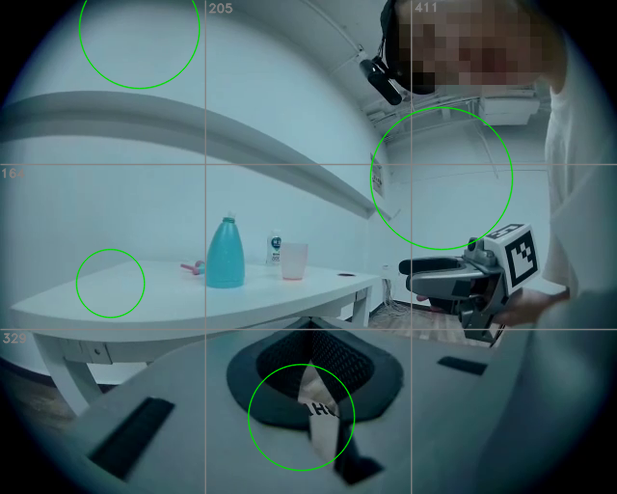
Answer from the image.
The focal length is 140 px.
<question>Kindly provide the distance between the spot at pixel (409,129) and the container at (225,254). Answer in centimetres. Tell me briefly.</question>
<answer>My estimate is 325.3 cm.</answer>
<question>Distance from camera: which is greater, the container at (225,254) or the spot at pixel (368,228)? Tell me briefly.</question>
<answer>The spot at pixel (368,228) is the more distant one.</answer>
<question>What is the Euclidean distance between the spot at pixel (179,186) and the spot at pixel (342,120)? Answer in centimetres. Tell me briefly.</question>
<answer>About 160.7 cm apart.</answer>
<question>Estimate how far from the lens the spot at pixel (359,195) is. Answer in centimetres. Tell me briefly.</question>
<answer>Approximately 148.2 cm.</answer>
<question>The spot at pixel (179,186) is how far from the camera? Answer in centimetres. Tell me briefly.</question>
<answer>The spot at pixel (179,186) sits about 53.6 cm away.</answer>
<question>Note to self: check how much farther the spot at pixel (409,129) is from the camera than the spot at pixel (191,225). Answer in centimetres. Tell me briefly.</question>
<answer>Approximately 126.4 cm.</answer>
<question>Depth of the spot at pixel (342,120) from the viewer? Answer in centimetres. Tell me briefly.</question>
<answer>I'd estimate 124.3 cm.</answer>
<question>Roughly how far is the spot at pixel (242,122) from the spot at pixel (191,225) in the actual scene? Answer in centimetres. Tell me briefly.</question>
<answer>~59.0 cm</answer>
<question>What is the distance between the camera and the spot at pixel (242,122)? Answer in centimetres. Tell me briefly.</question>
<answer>Approximately 58.1 cm.</answer>
